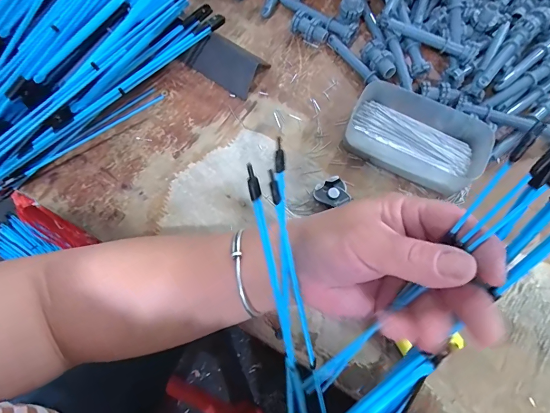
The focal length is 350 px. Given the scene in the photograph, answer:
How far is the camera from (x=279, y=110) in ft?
1.137

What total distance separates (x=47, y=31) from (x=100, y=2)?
0.050 meters

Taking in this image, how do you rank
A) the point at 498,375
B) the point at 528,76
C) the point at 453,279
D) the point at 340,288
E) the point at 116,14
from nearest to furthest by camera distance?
the point at 453,279 → the point at 340,288 → the point at 498,375 → the point at 116,14 → the point at 528,76

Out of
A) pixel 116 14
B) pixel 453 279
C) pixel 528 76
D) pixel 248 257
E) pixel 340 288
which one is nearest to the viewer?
pixel 453 279

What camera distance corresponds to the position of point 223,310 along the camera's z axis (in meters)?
0.237

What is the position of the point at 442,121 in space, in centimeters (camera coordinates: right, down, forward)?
(16.1, -8.1, 33.7)

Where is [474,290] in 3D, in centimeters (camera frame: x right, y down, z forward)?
(9.4, 3.9, 16.6)

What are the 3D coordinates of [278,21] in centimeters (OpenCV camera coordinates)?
(0.4, -20.4, 38.7)

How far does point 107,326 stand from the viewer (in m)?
0.244

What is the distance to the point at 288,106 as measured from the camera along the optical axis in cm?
34.9

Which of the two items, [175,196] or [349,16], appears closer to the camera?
[175,196]

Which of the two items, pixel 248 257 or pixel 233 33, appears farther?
pixel 233 33

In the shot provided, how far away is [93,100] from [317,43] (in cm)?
22.7

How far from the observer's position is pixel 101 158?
1.072 ft

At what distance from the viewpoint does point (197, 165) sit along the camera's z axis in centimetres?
32.6

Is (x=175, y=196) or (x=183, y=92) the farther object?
(x=183, y=92)

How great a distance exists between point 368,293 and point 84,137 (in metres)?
0.286

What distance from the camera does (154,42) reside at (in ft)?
1.084

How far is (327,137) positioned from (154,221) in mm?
177

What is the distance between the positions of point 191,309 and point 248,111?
0.197 metres

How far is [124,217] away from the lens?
1.018 feet

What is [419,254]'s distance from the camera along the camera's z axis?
173 mm

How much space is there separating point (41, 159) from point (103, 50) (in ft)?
0.362
